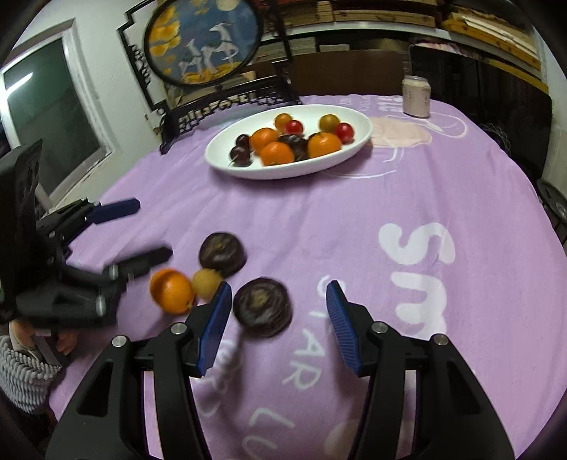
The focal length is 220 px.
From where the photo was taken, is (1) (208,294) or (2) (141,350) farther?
(1) (208,294)

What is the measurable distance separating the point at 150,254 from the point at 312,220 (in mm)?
144

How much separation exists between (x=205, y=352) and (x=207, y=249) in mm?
118

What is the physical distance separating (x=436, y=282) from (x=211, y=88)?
1536mm

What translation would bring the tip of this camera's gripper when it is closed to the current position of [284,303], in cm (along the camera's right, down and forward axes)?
(0.1, 1.0, 0.6)

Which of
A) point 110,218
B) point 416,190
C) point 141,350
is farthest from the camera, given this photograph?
point 416,190

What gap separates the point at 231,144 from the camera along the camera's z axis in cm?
35.5

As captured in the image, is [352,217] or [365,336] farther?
[352,217]

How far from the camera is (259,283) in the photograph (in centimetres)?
14.7

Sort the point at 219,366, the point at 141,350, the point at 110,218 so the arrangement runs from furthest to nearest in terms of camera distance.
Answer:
the point at 110,218 > the point at 219,366 > the point at 141,350

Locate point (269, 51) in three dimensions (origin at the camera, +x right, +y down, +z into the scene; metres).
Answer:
(-0.068, -1.042, 0.945)

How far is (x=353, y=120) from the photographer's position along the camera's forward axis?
0.312 metres

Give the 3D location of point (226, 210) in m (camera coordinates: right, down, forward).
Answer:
(-0.062, -0.023, 0.243)

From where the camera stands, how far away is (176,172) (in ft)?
1.197

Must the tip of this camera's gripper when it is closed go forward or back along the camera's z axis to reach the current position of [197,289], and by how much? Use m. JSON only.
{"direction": "forward", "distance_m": 0.026}

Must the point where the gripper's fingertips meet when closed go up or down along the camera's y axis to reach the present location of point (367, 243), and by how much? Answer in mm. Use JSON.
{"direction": "up", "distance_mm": 26}

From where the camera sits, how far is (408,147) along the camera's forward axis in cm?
26.6

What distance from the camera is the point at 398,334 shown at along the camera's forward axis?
7.0 centimetres

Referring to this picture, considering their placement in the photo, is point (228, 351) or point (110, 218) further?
point (110, 218)

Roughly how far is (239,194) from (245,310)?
6.37 inches

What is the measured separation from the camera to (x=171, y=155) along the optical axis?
18.07 inches

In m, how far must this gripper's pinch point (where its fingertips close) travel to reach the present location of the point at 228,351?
0.061

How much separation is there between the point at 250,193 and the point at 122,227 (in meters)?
0.223

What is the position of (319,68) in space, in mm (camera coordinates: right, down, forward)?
(205, -864, 909)

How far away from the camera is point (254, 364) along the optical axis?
0.123 meters

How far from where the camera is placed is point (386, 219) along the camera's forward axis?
0.186 m

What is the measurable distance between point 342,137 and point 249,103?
362 mm
